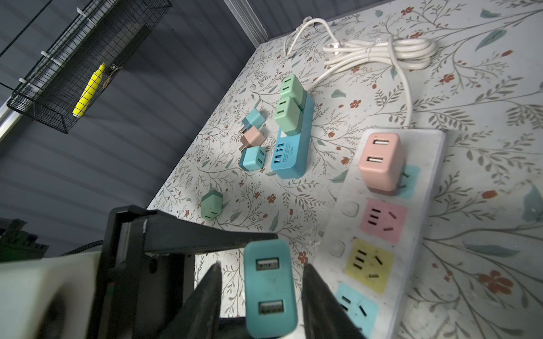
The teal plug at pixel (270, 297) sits 9.5 cm from the camera.
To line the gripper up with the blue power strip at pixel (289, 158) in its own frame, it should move 4.7 cm to the right and 3.9 cm down.
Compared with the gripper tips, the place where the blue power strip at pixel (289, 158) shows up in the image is higher.
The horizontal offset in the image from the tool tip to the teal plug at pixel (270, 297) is 0.6 cm to the right.
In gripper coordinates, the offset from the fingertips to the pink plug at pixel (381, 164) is 10.5 cm to the right, 1.5 cm up and 8.3 cm forward.
